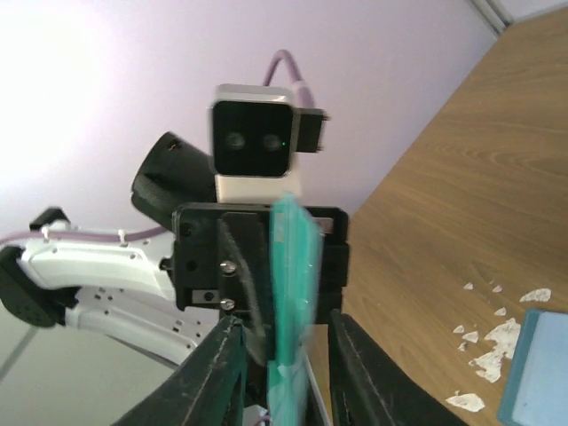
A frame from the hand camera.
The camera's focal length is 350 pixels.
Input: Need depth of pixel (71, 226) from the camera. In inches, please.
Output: 15.2 inches
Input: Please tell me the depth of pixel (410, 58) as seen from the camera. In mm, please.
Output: 700 millimeters
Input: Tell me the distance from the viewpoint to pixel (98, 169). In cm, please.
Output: 65.1 centimeters
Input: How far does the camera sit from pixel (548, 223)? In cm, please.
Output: 35.9 centimeters
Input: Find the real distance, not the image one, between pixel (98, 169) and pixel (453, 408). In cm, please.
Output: 66.3 centimeters
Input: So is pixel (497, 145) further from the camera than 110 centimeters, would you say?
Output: no
